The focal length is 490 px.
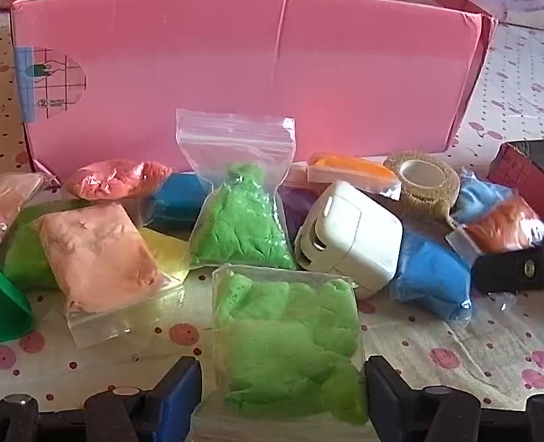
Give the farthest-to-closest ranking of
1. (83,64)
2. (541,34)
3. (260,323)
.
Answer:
(541,34)
(83,64)
(260,323)

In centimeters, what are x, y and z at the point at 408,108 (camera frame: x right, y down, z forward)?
(8.6, -7.3, 30.2)

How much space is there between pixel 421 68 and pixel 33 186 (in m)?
0.230

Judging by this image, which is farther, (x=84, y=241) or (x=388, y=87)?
(x=388, y=87)

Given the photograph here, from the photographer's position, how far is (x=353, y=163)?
0.250 m

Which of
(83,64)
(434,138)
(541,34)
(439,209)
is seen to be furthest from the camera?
(541,34)

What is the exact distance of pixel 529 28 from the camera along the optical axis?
684 mm

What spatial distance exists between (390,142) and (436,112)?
3.9cm

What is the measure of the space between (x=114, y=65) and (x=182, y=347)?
5.37 inches

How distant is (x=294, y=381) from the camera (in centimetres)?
13.6

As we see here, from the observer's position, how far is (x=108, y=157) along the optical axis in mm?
255

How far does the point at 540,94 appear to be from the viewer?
48.0cm

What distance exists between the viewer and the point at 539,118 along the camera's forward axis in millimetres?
426

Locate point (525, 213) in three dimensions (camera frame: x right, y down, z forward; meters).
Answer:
(0.144, -0.006, 0.254)

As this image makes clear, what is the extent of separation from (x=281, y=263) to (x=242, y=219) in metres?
0.026

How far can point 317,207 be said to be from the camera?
22.8 cm

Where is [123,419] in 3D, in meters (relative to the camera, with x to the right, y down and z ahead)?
(-0.028, 0.037, 0.085)

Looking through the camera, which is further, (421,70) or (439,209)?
(421,70)

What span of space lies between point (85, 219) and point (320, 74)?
147 mm

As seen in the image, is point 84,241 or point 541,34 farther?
point 541,34

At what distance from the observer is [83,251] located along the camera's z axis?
18.6 centimetres

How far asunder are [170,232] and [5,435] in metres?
0.159

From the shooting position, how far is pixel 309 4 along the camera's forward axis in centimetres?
23.3
